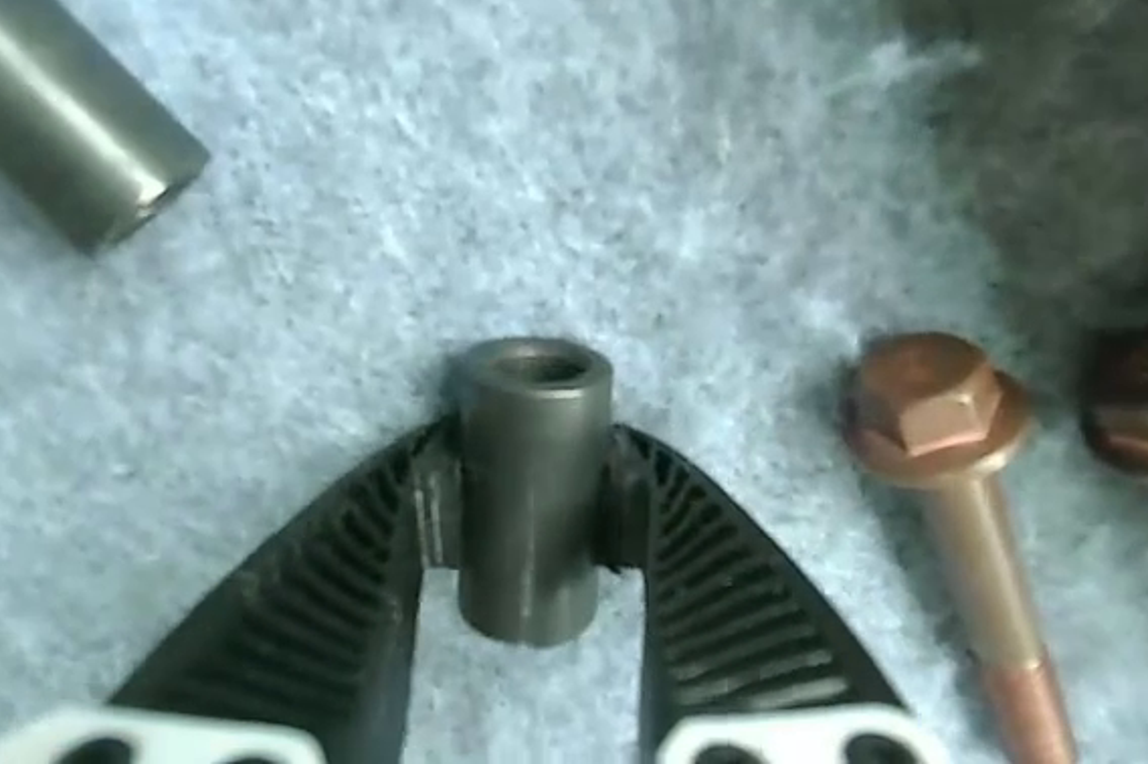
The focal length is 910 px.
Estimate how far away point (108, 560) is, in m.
0.124
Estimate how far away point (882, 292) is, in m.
0.107
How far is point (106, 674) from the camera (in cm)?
13.2
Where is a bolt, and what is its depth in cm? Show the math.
Pixel: (1132, 374)
Edge pixels: (1131, 330), (1131, 473)
Size in pixels = 473 - 330 = 143 px
Real size ≈ 1.7 cm
Distance = focal length * real size / size in pixels = 910 * 1.7 / 143 = 10.8 cm
